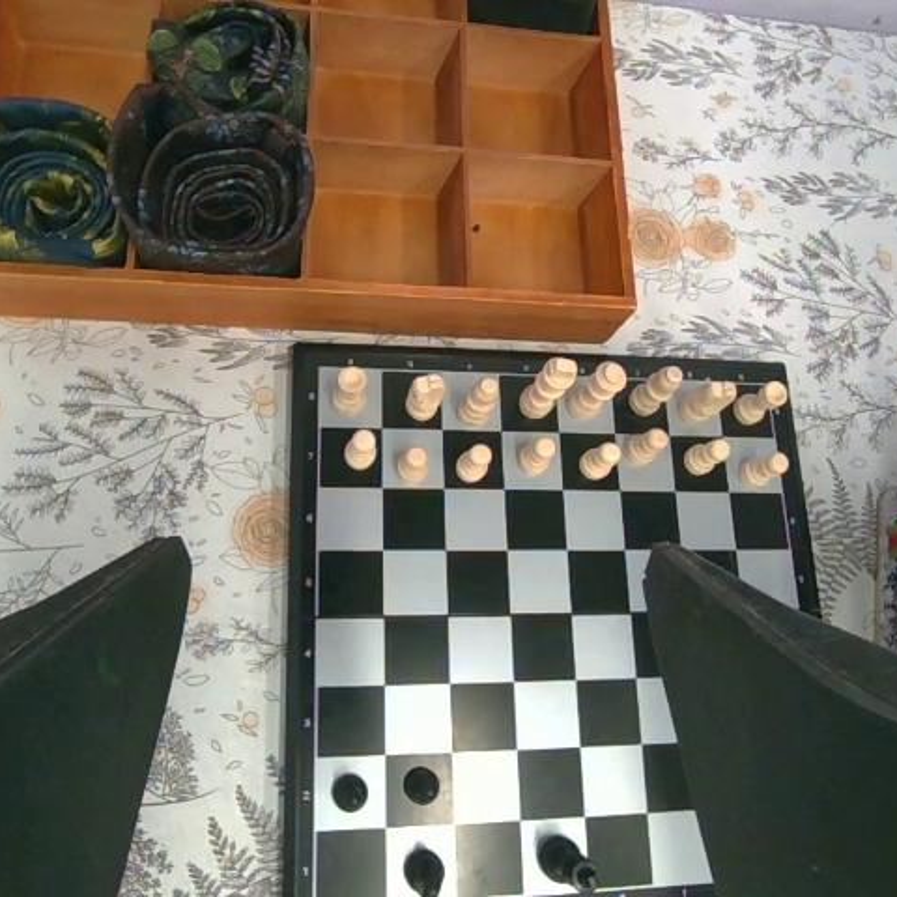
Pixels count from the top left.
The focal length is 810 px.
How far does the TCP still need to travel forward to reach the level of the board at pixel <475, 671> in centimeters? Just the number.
8.9
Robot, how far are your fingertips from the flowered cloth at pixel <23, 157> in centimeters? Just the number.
35.6
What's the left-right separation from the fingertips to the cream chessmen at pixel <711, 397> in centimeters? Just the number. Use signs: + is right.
+14.5
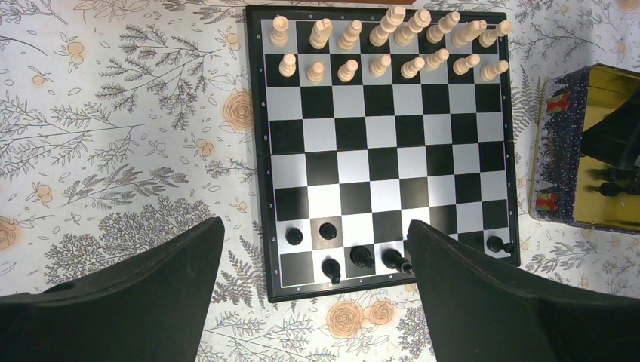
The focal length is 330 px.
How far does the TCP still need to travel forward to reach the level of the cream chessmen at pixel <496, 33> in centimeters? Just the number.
25.1
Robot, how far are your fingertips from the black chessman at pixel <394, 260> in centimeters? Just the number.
19.2
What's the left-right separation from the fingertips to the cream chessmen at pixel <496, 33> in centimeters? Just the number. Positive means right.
+18.3
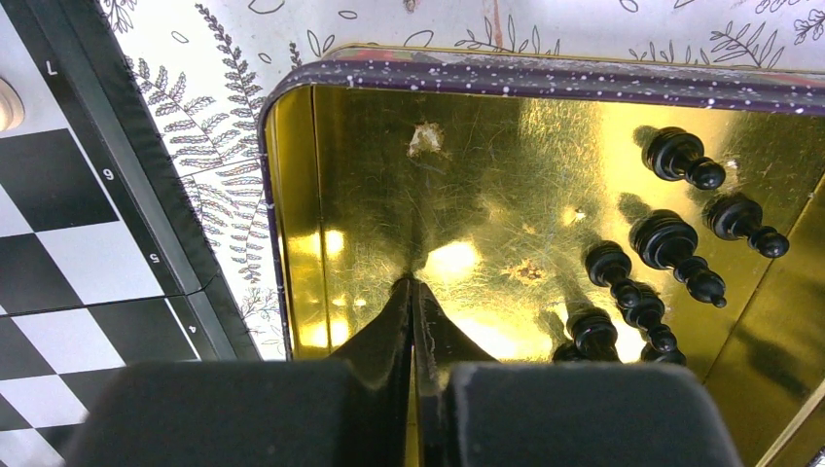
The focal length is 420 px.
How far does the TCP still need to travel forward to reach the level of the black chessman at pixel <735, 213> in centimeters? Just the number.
1.4
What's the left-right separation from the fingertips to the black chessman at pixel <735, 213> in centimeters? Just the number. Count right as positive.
+10.8
